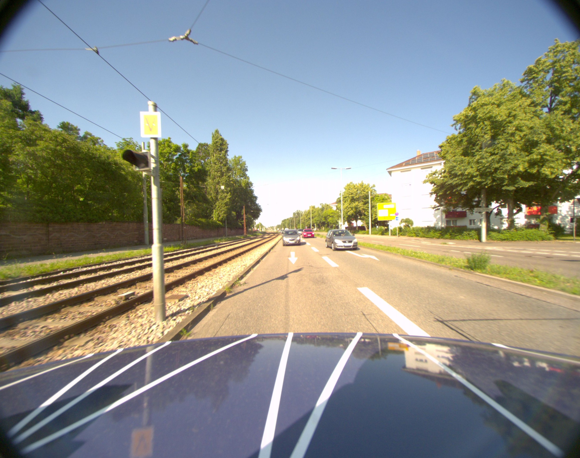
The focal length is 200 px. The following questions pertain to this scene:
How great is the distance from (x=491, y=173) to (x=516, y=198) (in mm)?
5817

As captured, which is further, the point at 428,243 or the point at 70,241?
the point at 428,243

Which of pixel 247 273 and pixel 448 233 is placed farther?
pixel 448 233

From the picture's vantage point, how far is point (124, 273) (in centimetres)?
770

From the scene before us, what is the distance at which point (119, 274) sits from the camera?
842cm

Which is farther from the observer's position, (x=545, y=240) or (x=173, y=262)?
(x=545, y=240)

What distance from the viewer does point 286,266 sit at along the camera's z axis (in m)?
9.21

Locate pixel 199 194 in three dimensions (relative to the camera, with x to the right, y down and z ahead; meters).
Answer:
(-12.94, -5.22, 28.65)

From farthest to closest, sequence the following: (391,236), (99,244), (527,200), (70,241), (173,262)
(391,236)
(527,200)
(99,244)
(70,241)
(173,262)

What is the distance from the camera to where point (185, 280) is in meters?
7.10

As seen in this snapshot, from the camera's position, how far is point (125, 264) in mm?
10646

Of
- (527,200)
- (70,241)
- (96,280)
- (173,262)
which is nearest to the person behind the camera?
(96,280)

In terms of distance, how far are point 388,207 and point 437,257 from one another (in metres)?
26.3

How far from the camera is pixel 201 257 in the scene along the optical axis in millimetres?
12694

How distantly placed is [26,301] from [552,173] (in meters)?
25.3

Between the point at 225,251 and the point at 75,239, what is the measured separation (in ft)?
33.2

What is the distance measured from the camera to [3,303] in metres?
5.13

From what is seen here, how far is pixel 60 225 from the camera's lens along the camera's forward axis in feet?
43.7

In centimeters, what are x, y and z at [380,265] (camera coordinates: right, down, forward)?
(385, 148, 882)

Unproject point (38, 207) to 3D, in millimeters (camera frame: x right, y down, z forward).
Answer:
(-15108, -1423, 12187)

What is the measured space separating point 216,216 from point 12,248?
33.0 metres

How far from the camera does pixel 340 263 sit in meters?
9.58

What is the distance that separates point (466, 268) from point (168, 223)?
27635 mm
